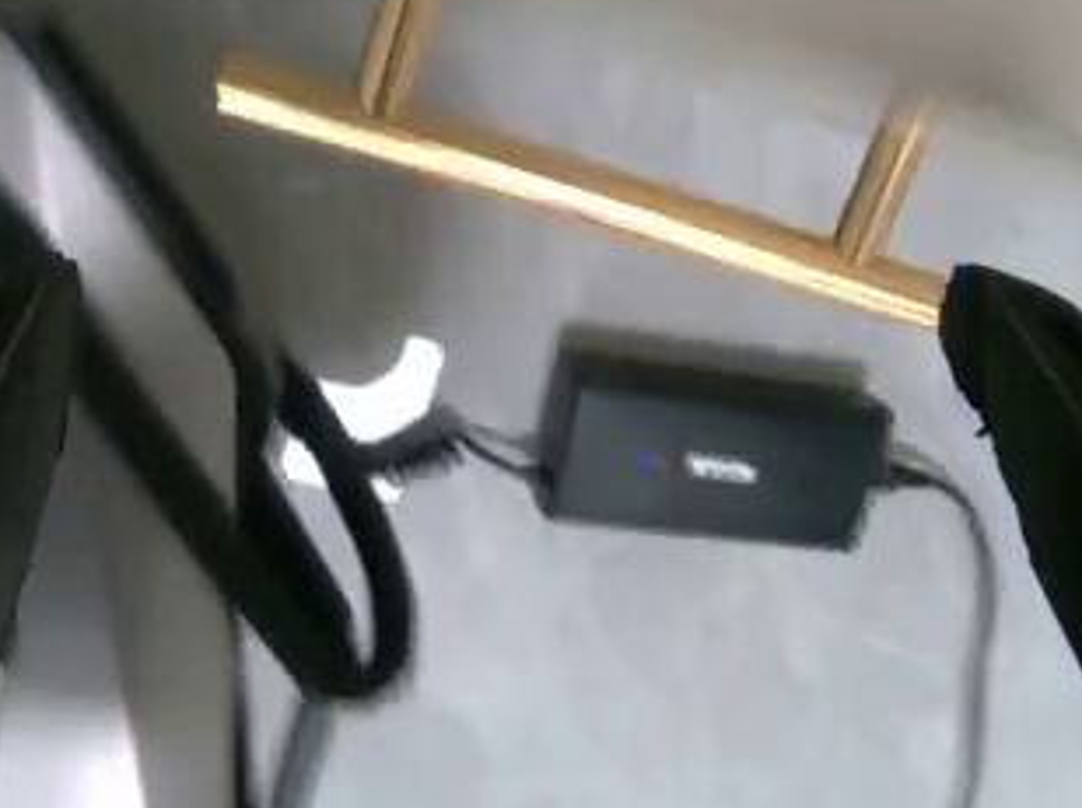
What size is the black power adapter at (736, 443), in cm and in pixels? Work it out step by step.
Actual span ≈ 24.3 cm
Endpoints: (545, 421), (886, 461)
Span in pixels = √((886 - 545)² + (461 - 421)²) = 343 px
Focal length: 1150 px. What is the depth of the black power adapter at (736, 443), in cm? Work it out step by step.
Distance = focal length × actual span / span in pixels = 1150 × 24.3 / 343 = 81.5 cm
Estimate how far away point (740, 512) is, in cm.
80.9
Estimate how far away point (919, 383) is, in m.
0.808
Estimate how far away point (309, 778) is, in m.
0.918
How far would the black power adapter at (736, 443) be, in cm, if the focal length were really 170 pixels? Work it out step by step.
Distance = focal length × actual span / span in pixels = 170 × 24.3 / 343 = 12.0 cm
